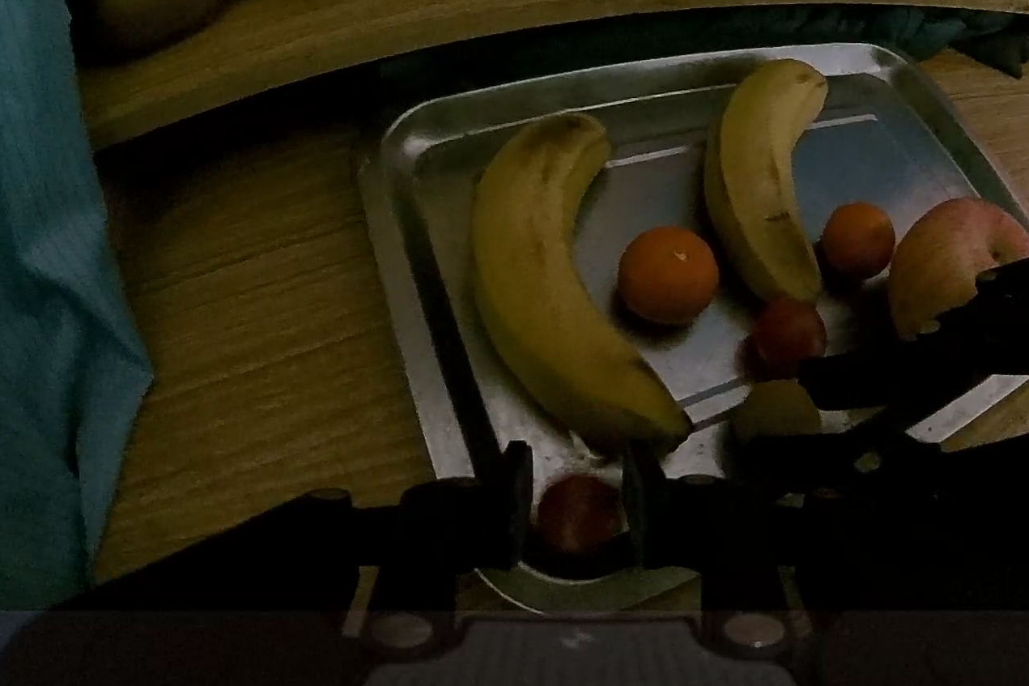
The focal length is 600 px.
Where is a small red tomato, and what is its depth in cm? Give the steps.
Pixel: (787, 335)
Endpoints: (768, 303), (803, 359)
Size in the image = √((803 − 768)² + (359 − 303)²) = 66 px
Real size ≈ 2.2 cm
Distance = focal length × real size ÷ size in the image = 600 × 2.2 ÷ 66 = 20.0 cm
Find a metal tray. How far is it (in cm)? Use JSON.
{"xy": [886, 142], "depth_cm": 26.6}
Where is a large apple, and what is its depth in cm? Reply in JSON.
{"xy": [958, 240], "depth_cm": 17.3}
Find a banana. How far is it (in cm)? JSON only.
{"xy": [576, 364], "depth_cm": 16.5}
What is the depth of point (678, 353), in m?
0.200
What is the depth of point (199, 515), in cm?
15.8
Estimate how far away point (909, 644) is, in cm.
5.1
